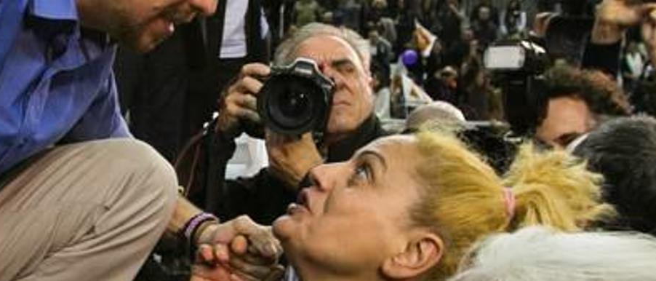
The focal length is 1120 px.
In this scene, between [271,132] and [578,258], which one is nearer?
[578,258]

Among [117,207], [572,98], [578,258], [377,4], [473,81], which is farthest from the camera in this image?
[377,4]

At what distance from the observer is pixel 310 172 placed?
175 cm

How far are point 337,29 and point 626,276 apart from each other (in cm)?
177

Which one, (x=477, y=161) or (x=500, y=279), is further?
(x=477, y=161)

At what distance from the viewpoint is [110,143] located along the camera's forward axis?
1.63 metres

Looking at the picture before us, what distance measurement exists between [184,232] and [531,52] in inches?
38.7

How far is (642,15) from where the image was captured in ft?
9.45

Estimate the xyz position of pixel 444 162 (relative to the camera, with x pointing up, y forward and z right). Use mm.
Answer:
(-32, 1654, 170)

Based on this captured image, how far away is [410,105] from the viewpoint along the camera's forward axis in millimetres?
5585

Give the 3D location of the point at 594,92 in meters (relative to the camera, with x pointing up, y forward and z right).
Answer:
(0.11, 2.65, 0.62)

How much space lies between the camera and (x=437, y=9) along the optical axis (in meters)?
15.7

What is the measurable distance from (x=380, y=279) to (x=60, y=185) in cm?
47

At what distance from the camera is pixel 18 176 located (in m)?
1.58

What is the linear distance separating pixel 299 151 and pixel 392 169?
19.0 inches

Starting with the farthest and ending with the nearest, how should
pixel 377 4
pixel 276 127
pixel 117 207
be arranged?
pixel 377 4 → pixel 276 127 → pixel 117 207

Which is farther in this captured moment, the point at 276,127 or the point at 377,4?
the point at 377,4

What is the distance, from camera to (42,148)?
156cm

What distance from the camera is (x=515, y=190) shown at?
64.3 inches

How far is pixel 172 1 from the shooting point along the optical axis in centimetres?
150

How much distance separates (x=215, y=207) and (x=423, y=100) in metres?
3.27

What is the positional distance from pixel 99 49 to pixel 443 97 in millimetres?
8589

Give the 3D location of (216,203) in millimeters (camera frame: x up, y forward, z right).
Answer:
(-128, 2281, -228)
